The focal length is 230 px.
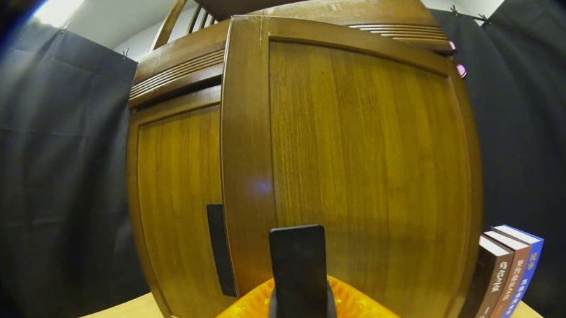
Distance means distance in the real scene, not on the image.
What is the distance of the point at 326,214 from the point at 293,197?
0.102 feet

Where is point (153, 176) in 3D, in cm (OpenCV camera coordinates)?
(-22.9, 3.0, 35.0)

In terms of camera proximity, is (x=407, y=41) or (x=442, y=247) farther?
(x=407, y=41)

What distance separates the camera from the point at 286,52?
0.182 meters

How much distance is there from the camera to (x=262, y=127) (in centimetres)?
16.8

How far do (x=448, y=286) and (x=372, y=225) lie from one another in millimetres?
192

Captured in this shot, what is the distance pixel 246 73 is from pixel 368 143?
0.124 m

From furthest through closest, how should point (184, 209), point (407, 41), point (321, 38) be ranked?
point (184, 209) → point (407, 41) → point (321, 38)

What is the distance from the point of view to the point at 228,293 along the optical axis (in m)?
0.258

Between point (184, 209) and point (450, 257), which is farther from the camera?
point (184, 209)

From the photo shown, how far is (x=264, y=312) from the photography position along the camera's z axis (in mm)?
89

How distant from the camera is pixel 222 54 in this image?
327mm

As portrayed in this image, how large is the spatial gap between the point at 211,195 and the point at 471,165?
0.360 meters

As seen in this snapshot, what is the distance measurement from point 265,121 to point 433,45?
278 mm

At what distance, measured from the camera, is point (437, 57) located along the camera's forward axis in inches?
8.72

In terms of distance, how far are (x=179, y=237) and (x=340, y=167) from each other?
0.979 feet

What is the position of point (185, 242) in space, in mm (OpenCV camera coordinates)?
(-164, 153, 322)

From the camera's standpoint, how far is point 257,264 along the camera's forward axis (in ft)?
0.502

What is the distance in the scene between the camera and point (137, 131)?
37.3cm

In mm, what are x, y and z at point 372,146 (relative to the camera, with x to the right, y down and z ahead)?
(78, -13, 187)

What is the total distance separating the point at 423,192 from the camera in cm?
19.4

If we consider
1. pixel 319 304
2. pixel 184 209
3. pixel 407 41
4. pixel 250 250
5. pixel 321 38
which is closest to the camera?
pixel 319 304

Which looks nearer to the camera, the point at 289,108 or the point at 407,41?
the point at 289,108
